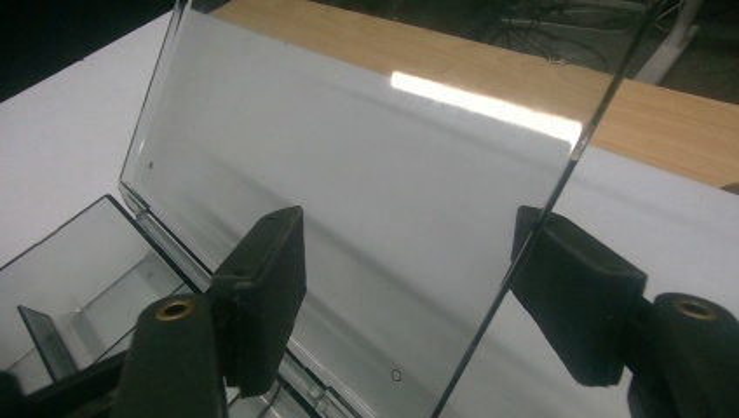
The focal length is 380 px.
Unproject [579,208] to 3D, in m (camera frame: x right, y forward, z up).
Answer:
(0.105, 0.188, 0.000)

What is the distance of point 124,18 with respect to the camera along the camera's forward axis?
466mm

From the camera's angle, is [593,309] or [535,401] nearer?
[593,309]

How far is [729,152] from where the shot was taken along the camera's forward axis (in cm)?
21.5

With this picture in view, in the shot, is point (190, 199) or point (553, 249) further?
point (190, 199)

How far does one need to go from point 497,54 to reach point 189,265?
292mm

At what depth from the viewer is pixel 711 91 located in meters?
1.14

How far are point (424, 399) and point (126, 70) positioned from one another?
405 millimetres

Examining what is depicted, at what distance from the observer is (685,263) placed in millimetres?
162

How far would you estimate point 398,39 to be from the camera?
14.20 inches

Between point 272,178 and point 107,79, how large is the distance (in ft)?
0.84

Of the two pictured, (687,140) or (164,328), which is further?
(687,140)

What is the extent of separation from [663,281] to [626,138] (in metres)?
0.11

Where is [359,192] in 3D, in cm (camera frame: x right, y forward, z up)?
(-0.5, 21.9, 0.9)

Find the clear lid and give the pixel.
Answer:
(349, 216)

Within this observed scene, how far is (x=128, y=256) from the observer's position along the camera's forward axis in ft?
0.68

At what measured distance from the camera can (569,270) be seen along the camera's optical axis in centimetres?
7.4

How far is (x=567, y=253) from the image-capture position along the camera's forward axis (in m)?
0.07
